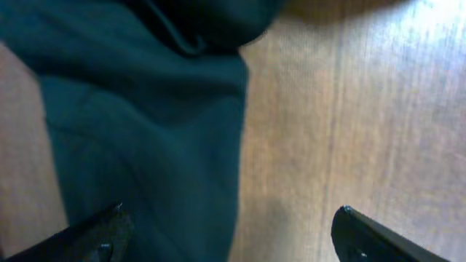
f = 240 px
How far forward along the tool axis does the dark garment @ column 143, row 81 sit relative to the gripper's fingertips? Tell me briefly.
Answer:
2.1 inches forward.
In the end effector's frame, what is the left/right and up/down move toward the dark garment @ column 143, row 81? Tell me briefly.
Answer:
1.9 inches left and 1.7 inches up should do it.
